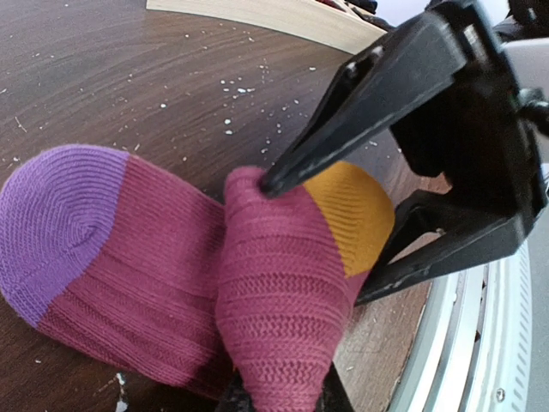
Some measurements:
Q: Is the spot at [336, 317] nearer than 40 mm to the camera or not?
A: No.
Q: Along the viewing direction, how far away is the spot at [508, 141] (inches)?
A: Somewhere near 3.1 in.
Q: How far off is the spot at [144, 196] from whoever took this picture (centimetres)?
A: The camera is 10.7 cm from the spot at [144, 196].
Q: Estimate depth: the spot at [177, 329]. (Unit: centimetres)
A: Looks like 9.1 cm.
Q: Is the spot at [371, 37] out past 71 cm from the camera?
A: No.
